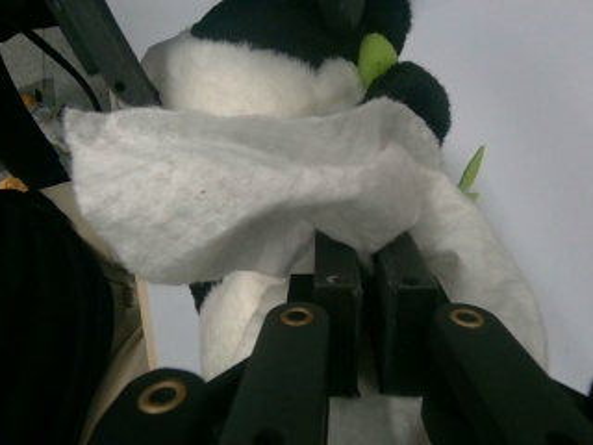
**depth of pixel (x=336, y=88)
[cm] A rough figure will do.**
13 centimeters.

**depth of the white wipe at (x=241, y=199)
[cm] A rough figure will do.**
8 centimeters.

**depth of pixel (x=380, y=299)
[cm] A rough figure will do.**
8 centimeters.

